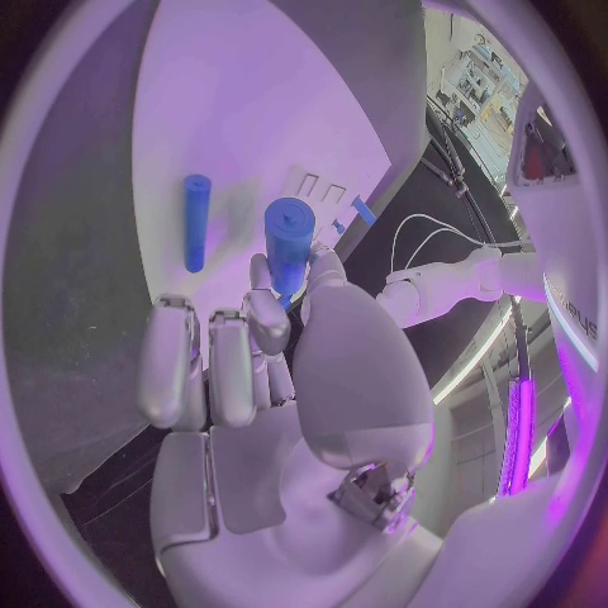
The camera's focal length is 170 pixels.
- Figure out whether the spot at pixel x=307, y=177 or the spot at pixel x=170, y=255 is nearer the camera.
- the spot at pixel x=170, y=255
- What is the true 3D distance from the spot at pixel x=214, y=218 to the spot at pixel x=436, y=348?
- 120.8 centimeters
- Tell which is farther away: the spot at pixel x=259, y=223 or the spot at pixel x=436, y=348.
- the spot at pixel x=436, y=348
